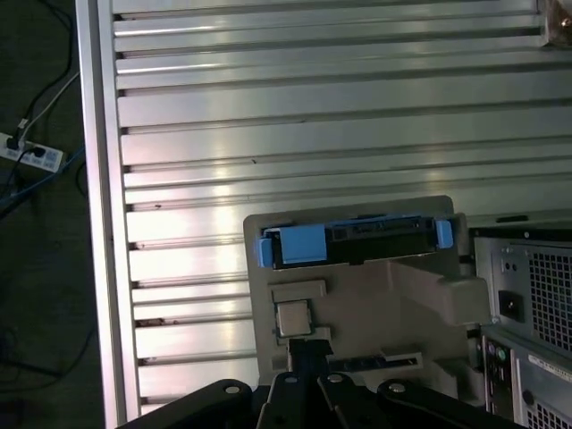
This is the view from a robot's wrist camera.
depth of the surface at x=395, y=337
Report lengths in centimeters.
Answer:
36.0
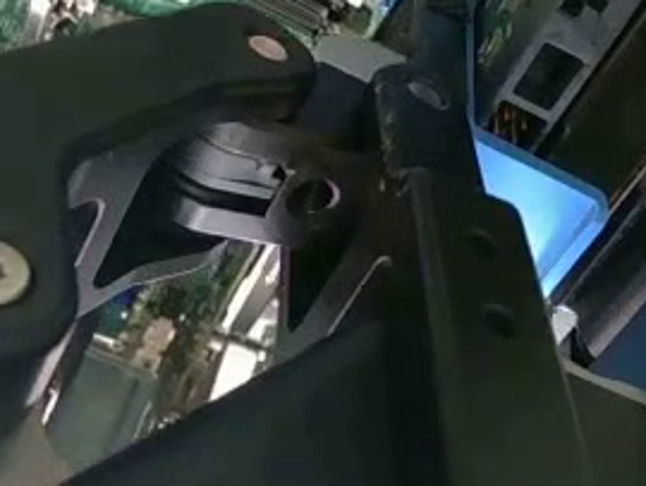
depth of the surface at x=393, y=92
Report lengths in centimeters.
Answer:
11.7
